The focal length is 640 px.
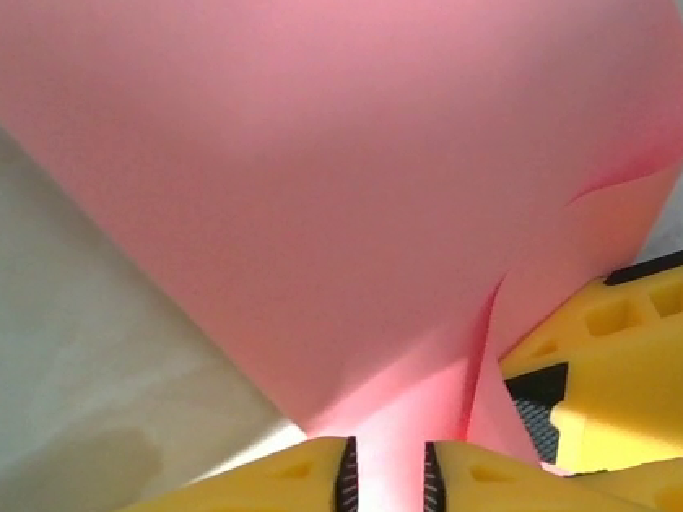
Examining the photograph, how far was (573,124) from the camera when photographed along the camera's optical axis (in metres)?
0.112

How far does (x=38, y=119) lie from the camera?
69 millimetres

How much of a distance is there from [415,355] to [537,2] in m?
0.062

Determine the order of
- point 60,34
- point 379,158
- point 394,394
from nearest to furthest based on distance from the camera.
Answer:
point 60,34 → point 379,158 → point 394,394

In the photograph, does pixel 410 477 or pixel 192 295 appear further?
pixel 410 477

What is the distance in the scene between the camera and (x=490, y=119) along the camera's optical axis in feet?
0.332

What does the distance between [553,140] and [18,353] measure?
0.088m

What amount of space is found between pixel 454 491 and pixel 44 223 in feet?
0.181

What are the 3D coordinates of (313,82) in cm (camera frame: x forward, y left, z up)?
(8.3, 0.4, 2.3)

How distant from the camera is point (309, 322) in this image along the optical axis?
9.7 centimetres

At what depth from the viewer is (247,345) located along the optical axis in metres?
0.093

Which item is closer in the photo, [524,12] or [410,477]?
[524,12]

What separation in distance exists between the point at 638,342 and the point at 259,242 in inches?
2.73

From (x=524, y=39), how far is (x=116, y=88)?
2.46 inches

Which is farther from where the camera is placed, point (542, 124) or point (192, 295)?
point (542, 124)

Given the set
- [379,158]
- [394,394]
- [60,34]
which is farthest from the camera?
[394,394]

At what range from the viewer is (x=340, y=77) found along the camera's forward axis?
0.085 meters

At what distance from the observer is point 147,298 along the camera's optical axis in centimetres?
8.2

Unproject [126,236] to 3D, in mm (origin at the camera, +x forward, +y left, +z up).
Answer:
(78, 26, 2)

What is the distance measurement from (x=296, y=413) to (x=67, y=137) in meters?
0.054

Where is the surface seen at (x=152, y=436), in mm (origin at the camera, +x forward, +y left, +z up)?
(90, 26, -25)

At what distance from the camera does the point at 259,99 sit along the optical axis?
0.080m

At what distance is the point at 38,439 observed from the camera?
0.269 feet
